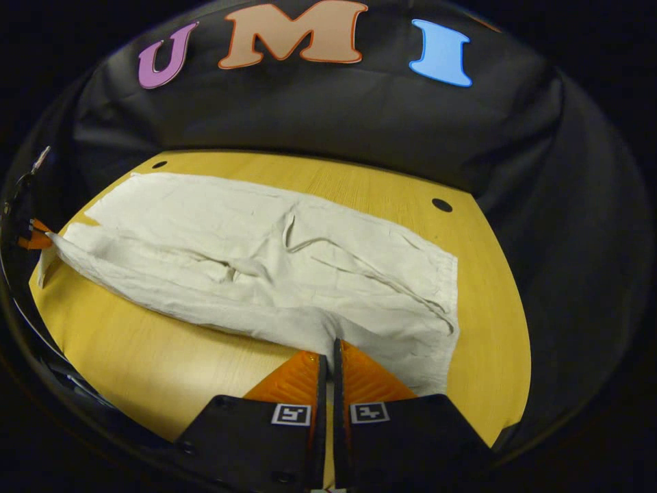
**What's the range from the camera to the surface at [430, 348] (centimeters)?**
19.4

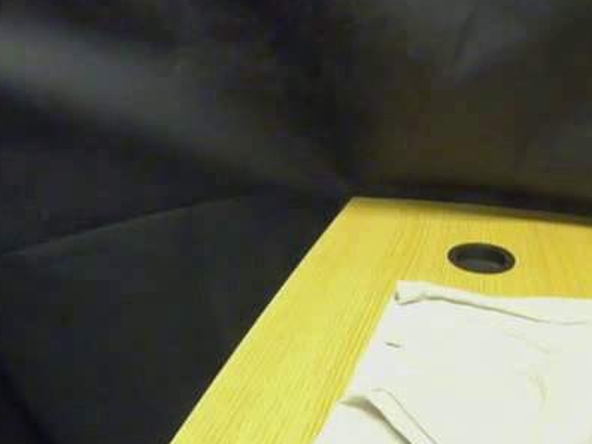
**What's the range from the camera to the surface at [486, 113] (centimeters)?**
37.5

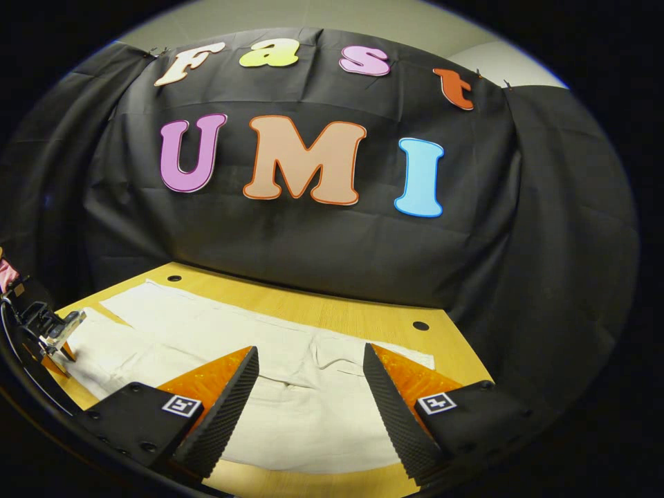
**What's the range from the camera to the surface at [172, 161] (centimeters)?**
46.7

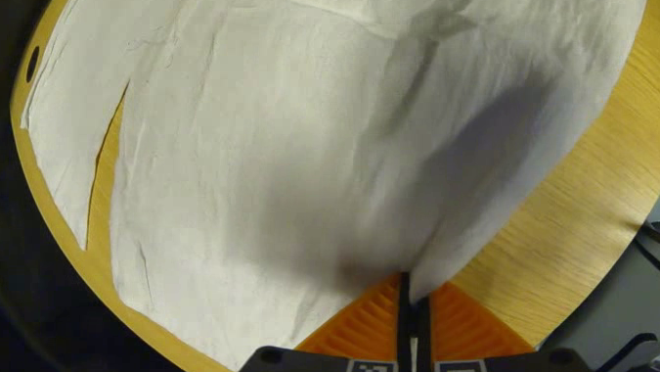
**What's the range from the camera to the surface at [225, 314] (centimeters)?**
20.9

